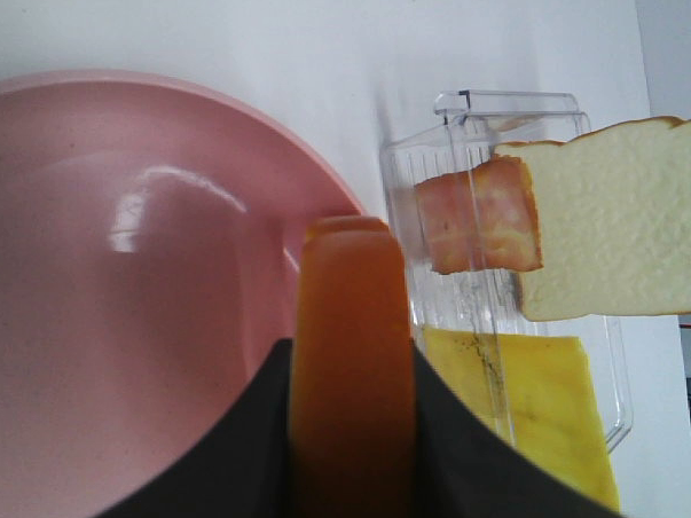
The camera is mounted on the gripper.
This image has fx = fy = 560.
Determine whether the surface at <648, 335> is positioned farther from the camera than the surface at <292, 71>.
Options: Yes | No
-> Yes
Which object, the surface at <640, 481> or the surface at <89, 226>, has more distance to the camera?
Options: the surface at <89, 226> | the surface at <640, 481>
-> the surface at <640, 481>
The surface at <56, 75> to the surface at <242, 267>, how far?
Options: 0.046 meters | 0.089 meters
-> 0.089 meters
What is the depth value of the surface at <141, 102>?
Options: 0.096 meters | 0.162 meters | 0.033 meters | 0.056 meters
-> 0.162 meters
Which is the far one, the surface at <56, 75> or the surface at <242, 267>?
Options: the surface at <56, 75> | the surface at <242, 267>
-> the surface at <242, 267>
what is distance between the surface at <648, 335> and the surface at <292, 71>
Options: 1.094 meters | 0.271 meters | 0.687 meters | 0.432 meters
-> 0.432 meters
